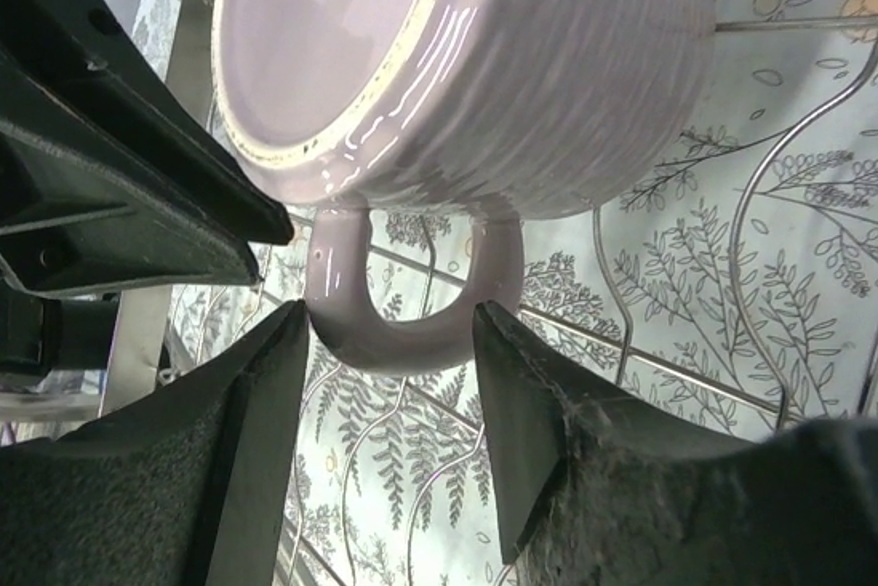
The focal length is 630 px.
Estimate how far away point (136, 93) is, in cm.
16.9
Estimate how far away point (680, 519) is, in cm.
5.0
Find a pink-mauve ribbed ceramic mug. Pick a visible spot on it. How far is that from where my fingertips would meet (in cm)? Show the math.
Where the fingertips would meet: at (391, 313), depth ≈ 14.9 cm
Pink-mauve ribbed ceramic mug: at (469, 28), depth ≈ 9.3 cm
Forward = object depth − fingertip depth = 9.3 − 14.9 = -5.6 cm
Right of the fingertips ≈ 1.2 cm
Down from the fingertips ≈ -4.9 cm
Straight-line distance = √(forward² + right² + down²) = √((-5.6)² + 1.2² + (-4.9)²) = 7.5 cm
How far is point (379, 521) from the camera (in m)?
0.29
